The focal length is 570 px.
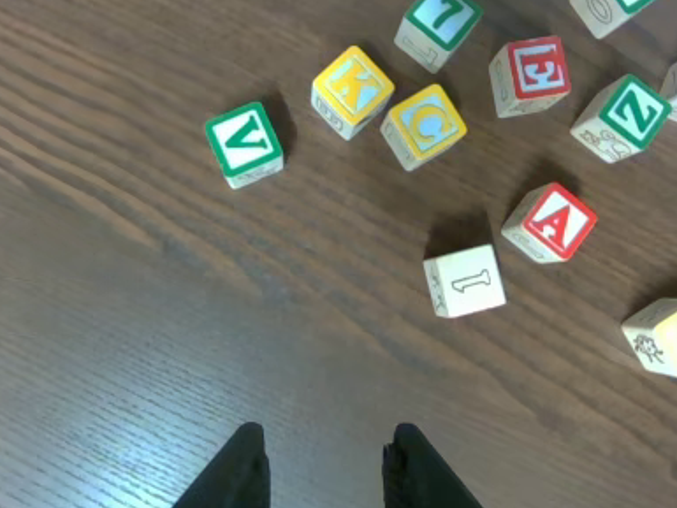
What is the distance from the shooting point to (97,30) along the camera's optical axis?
30.2cm

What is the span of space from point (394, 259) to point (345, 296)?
0.033 m

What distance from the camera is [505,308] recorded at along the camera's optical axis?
1.019 feet

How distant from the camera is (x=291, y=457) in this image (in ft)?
0.973

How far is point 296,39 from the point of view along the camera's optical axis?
0.311 m

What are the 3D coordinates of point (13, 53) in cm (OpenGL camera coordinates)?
(-17.4, 10.7, -29.8)

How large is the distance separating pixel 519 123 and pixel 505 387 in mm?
144

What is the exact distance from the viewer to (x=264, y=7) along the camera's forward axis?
31.0cm

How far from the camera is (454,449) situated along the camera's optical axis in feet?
0.997

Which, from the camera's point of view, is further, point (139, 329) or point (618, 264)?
point (618, 264)

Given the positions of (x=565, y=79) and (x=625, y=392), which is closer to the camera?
(x=565, y=79)

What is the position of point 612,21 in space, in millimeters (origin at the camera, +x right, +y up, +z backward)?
(147, 124, -308)

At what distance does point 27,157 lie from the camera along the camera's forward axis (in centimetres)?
29.5

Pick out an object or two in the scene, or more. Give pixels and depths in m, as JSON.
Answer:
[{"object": "white cube", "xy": [468, 282], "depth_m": 0.279}]

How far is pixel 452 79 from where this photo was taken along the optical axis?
1.038 ft

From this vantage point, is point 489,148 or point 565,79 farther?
point 489,148

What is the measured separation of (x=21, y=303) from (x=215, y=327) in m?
0.101

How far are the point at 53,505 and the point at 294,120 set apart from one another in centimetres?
23.6
